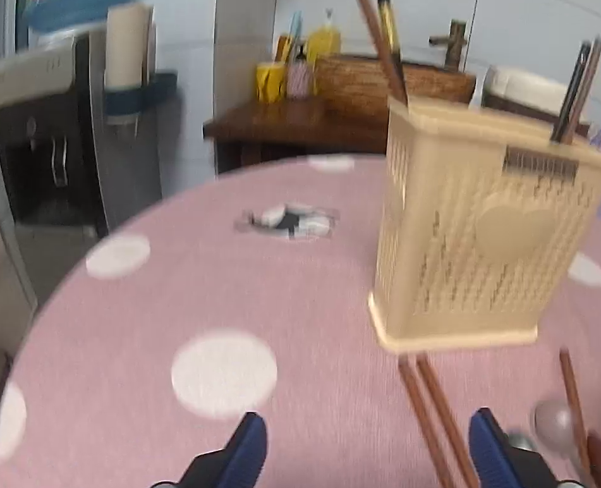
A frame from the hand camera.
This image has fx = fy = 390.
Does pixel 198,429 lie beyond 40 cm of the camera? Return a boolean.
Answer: False
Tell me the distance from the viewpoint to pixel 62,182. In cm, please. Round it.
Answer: 73 cm
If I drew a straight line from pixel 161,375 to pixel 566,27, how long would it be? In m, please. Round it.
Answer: 1.32 m
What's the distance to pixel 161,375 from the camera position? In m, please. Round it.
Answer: 0.23 m
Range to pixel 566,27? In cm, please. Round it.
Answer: 85 cm
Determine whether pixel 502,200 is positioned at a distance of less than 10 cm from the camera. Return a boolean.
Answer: False
